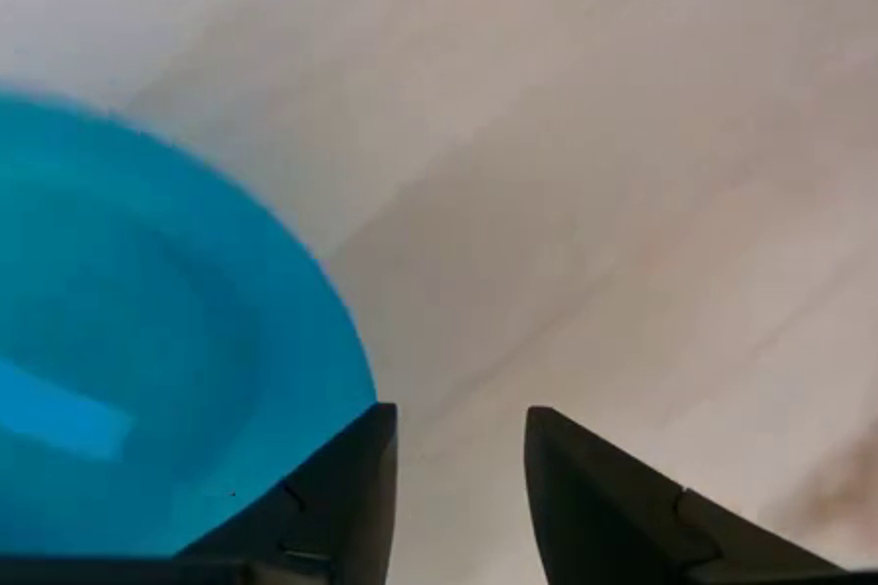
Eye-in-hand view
Q1. Is the blue bowl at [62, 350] on the left or right of the gripper as seen in the photo?
A1. left

Q2. Distance the end effector must still advance to come level with the blue bowl?
A2. 3 centimetres

